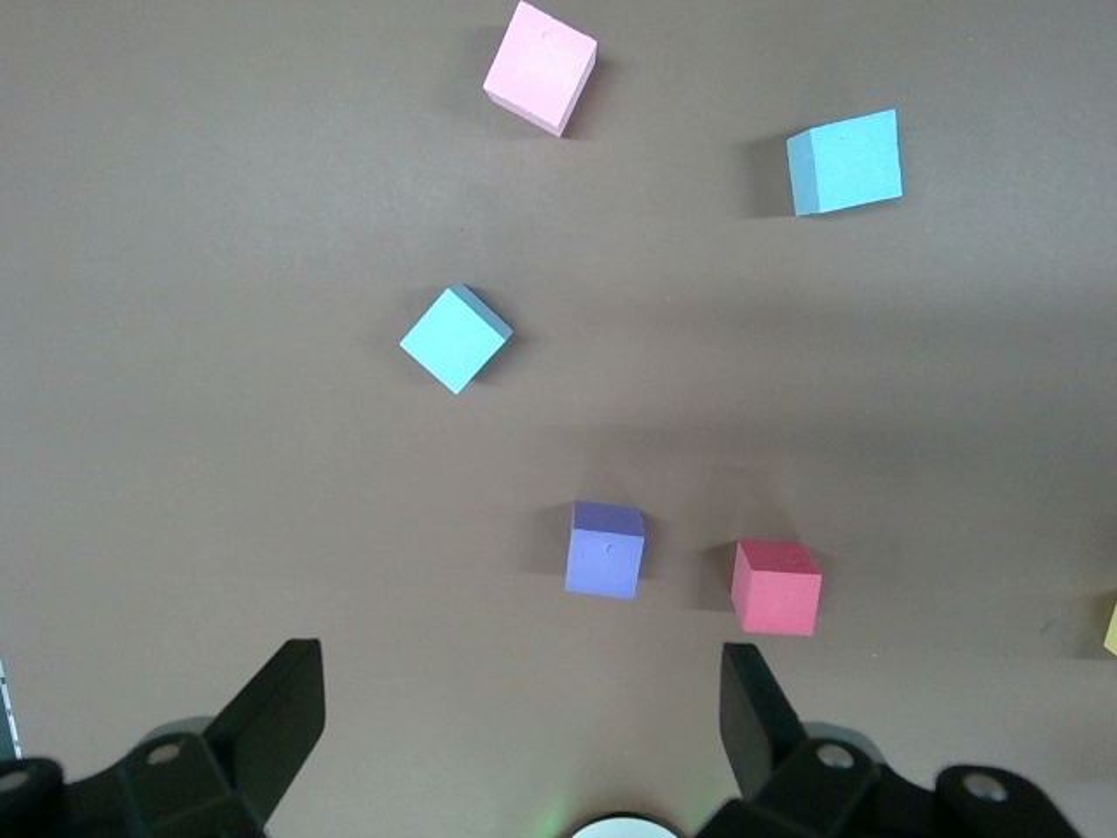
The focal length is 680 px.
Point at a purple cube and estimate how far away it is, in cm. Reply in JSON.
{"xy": [606, 533], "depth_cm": 57.0}
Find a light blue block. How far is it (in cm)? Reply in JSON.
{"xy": [459, 332], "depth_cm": 52.6}
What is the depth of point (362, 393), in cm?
60.4
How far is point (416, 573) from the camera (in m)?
0.650
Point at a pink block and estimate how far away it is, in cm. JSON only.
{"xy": [541, 68], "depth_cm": 47.4}
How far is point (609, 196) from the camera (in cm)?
55.2
